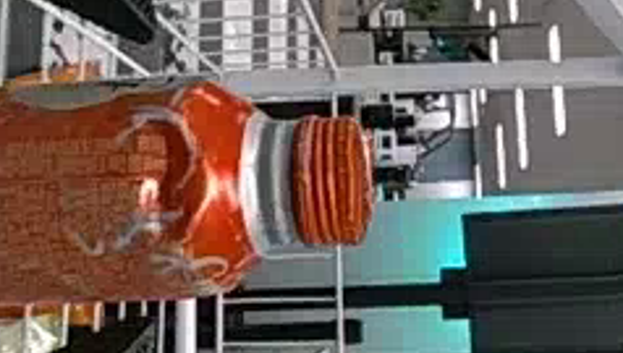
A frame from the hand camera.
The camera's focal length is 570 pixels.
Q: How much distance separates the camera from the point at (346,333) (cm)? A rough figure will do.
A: 146cm.
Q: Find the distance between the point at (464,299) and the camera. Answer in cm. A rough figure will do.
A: 116cm.
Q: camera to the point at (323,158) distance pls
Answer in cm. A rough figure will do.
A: 15cm.
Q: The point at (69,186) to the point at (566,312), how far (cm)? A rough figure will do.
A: 122cm.
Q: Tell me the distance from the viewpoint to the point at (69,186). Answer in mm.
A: 147mm.
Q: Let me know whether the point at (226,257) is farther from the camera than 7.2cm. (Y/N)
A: Y.
